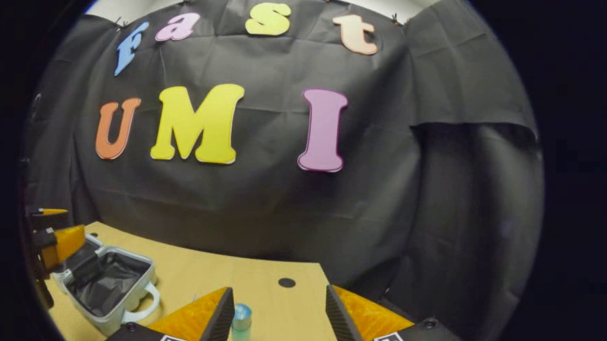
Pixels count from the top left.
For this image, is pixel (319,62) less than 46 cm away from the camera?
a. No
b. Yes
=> a. No
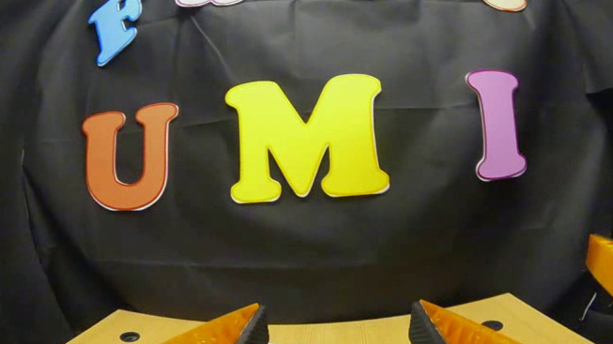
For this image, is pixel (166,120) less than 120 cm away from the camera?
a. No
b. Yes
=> b. Yes
